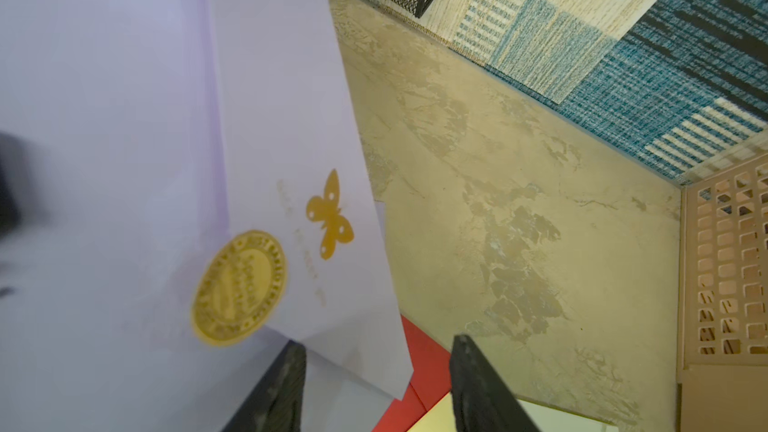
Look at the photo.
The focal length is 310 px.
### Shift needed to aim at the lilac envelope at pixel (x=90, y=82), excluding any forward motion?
2.2 inches to the left and 3.1 inches up.

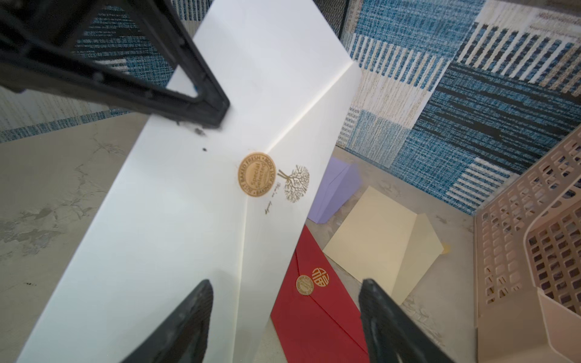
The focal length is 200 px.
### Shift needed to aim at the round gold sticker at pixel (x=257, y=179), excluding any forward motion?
0.8 inches to the left and 1.2 inches up.

